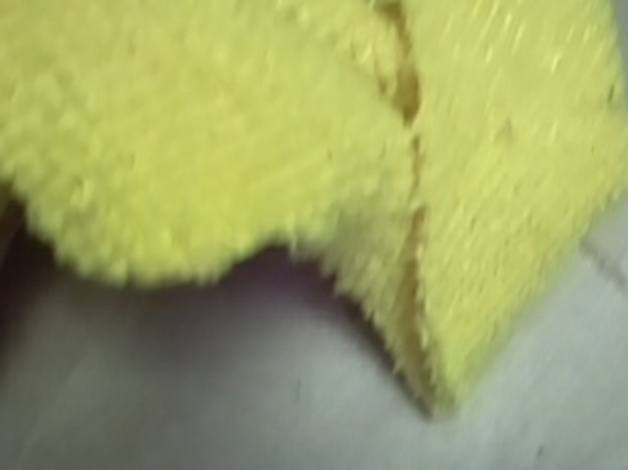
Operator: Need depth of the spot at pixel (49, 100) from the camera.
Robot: about 5.9 centimeters
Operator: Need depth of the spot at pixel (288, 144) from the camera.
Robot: about 6.4 centimeters
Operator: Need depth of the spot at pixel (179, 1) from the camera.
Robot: about 6.4 centimeters
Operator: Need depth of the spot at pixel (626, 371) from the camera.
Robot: about 10.4 centimeters
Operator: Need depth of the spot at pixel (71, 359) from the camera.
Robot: about 10.2 centimeters
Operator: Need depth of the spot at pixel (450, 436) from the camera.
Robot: about 10.1 centimeters
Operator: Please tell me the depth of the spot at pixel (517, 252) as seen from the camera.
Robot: about 8.3 centimeters
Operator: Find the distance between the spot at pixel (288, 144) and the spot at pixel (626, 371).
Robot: about 7.3 centimeters
